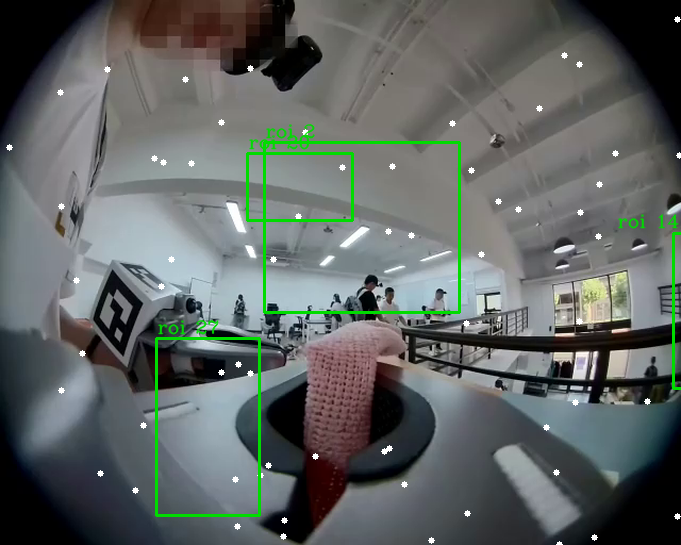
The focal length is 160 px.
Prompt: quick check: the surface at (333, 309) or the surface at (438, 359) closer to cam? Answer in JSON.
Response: {"answer": "surface at (438, 359)"}

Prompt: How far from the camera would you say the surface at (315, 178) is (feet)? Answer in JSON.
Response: {"answer_ft": 4.5}

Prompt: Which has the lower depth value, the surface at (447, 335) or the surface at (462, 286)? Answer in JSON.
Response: {"answer": "surface at (447, 335)"}

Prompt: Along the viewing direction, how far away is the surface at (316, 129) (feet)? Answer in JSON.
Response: {"answer_ft": 4.7}

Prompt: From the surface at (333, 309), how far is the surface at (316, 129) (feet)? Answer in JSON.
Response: {"answer_ft": 7.3}

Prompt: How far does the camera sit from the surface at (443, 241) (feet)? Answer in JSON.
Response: {"answer_ft": 7.2}

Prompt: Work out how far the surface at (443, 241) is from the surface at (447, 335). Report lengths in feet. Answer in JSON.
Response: {"answer_ft": 5.5}

